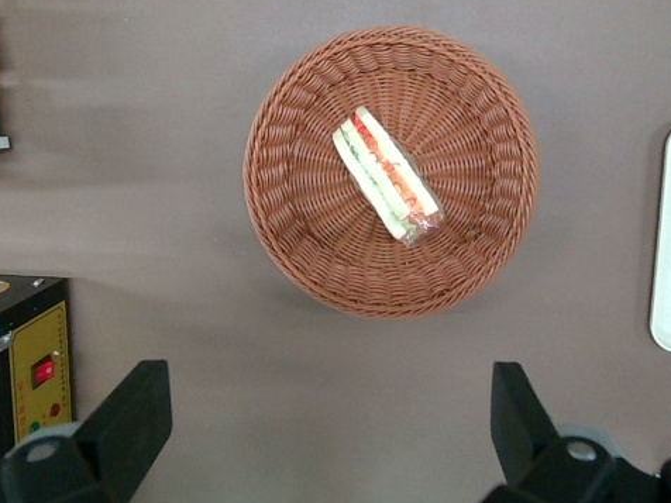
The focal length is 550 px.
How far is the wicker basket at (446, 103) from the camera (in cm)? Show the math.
Physical size ~ 29.1 cm
Edge pixels: (288, 275), (494, 69)
Size in the image = sqrt((494 - 288)**2 + (275 - 69)**2) = 291 px
Depth = focal length * physical size / size in the image = 550 * 29.1 / 291 = 55.0 cm
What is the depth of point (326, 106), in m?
0.578
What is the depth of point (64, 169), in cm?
60.7
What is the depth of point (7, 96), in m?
0.596
